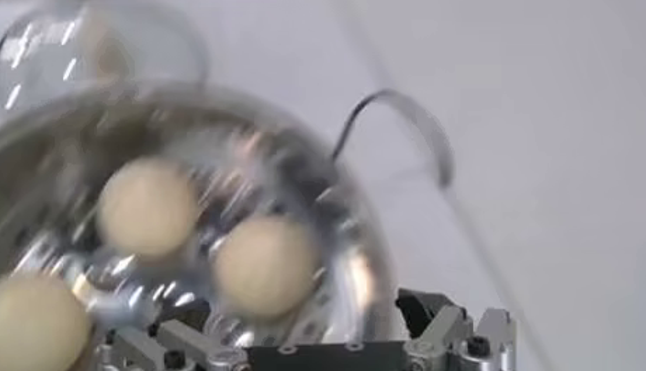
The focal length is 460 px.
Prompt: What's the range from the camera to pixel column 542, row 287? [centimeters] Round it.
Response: Approximately 52 cm.

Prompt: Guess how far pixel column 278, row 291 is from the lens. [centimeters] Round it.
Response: Approximately 32 cm.

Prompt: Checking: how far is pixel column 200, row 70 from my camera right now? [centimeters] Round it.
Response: Approximately 62 cm.

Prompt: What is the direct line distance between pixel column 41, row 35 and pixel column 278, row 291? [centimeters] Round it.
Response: Approximately 54 cm.

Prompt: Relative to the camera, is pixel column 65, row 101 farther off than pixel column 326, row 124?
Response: No.

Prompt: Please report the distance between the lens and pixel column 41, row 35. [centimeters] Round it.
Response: Approximately 61 cm.

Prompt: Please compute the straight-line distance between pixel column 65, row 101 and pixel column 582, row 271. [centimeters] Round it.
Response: Approximately 50 cm.

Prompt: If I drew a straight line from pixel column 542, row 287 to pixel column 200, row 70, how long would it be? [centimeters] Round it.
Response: Approximately 50 cm.

